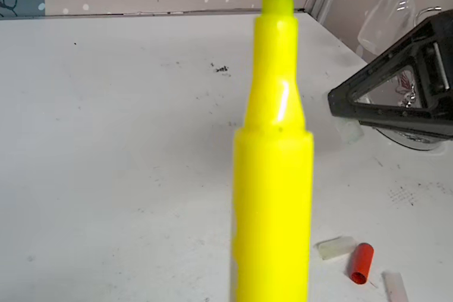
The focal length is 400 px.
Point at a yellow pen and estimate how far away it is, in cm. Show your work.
Position in the image: (273, 140)
Opposite edges: (232, 228), (310, 231)
Size in the image = sqrt((310 - 232)^2 + (231 - 228)^2) = 78 px
True size: about 1.3 cm
Depth = focal length * true size / size in the image = 400 * 1.3 / 78 = 6.7 cm
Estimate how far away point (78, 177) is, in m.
0.363
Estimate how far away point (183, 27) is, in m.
0.638
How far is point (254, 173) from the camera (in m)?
0.066
